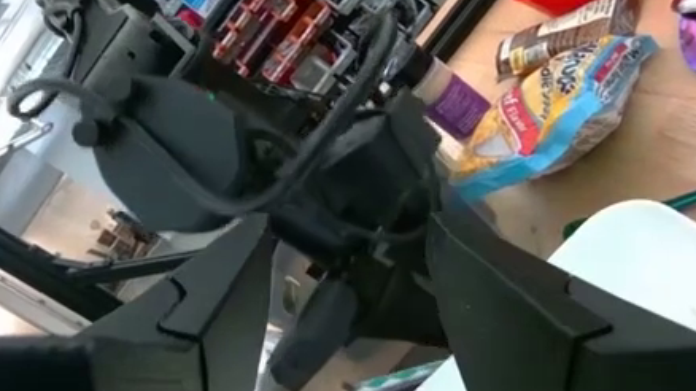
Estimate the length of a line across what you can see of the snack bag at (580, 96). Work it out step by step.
Physical size ~ 17.5 cm
Edges: (455, 185), (655, 44)
Size in pixels = sqrt((655 - 455)**2 + (185 - 44)**2) = 245 px
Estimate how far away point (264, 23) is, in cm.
227.5
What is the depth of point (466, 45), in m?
0.66
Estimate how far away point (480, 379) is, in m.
0.08
